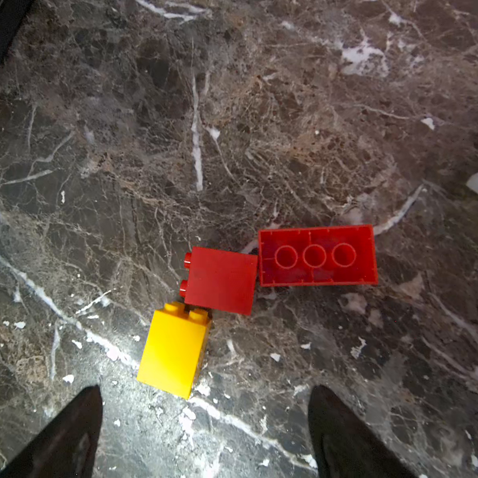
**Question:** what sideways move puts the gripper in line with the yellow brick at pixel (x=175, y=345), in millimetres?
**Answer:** left 16mm

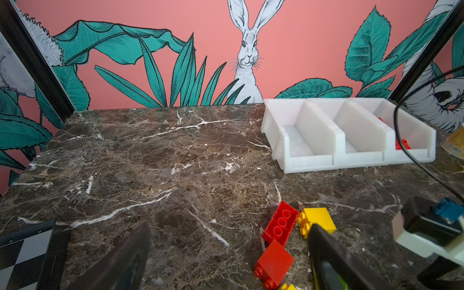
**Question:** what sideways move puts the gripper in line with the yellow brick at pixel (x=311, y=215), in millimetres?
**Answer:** right 131mm

